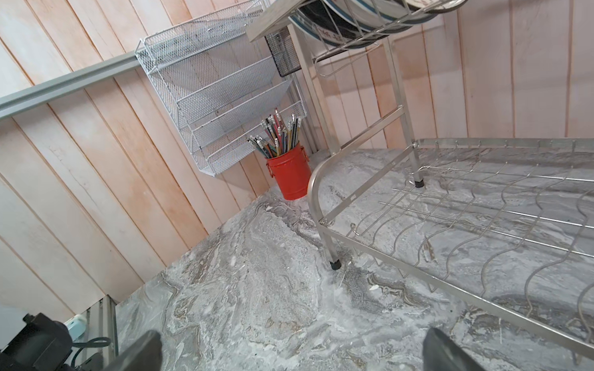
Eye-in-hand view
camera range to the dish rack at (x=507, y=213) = 0.380 m
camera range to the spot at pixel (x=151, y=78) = 0.630 m
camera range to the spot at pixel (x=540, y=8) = 0.419 m
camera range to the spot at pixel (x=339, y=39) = 0.273 m
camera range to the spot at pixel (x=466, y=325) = 0.280 m
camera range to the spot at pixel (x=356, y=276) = 0.392 m
